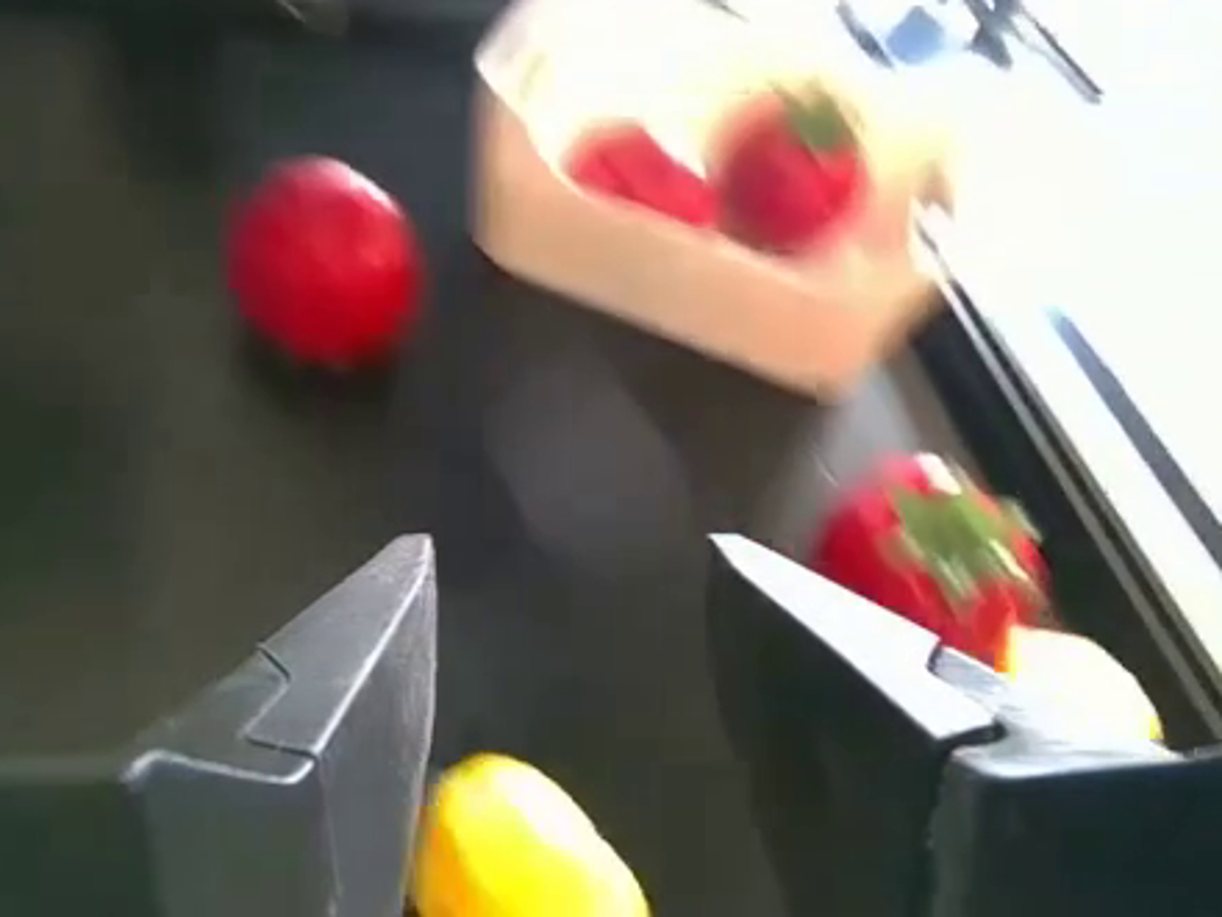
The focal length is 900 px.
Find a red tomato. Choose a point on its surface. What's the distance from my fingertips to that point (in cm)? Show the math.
Where the fingertips would meet: at (586, 574), depth ≈ 10.9 cm
Red tomato: at (326, 259), depth ≈ 30.7 cm
Ahead = object depth - fingertip depth = 30.7 - 10.9 = 19.8 cm
Right of the fingertips ≈ -6.9 cm
Down from the fingertips ≈ -7.3 cm
Straight-line distance = sqrt(ahead^2 + right^2 + down^2) = sqrt(19.8^2 + (-6.9)^2 + (-7.3)^2) = 22.2 cm
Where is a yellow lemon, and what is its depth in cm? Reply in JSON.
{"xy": [517, 860], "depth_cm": 21.2}
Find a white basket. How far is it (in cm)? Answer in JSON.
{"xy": [598, 54], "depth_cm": 43.3}
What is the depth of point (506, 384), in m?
0.36
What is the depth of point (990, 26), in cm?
275.0
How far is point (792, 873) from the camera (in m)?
0.08
